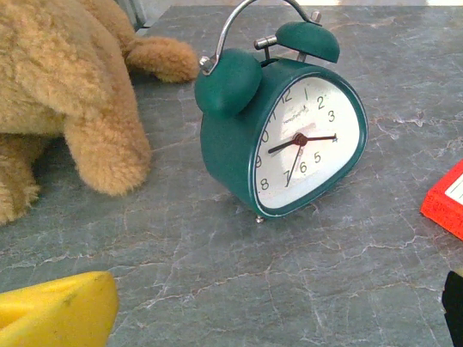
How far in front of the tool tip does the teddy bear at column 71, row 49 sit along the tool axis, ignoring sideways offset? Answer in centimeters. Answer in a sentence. Moving straight along its axis, the tool tip reaches the level of the teddy bear at column 71, row 49 after 11.2 centimeters.
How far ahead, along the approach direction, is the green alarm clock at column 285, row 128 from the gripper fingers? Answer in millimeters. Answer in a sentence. Depth-wise, along the approach, the green alarm clock at column 285, row 128 lies in front of the fingers by 98 millimeters.
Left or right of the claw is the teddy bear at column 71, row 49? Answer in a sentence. To bring the tool in line with the teddy bear at column 71, row 49, nudge it left.
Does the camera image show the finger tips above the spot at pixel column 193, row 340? Yes.
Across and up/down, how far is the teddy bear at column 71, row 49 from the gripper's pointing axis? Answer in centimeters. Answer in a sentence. Aligning the claw with the teddy bear at column 71, row 49 in the gripper's own frame takes 10.7 centimeters to the left and 5.0 centimeters up.
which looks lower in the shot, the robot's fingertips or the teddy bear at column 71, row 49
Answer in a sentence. The robot's fingertips are lower in the shot.
